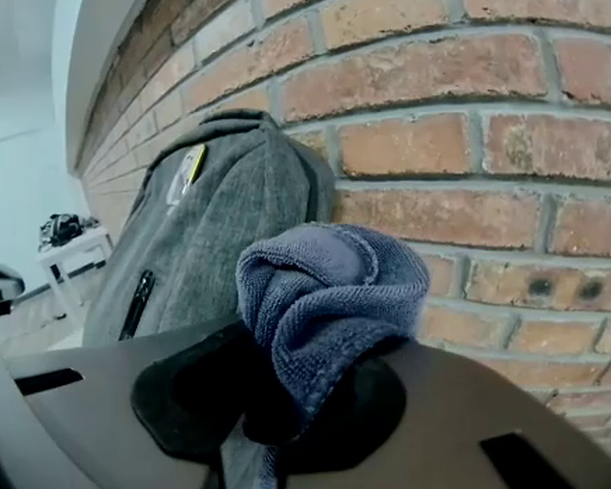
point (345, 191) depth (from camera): 19.9 cm
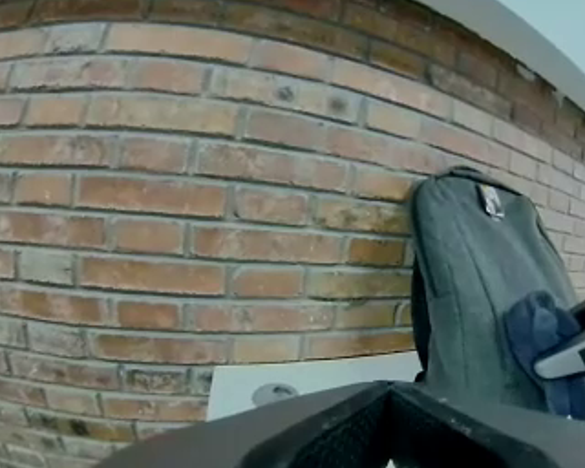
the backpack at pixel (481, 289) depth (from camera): 25.9 cm
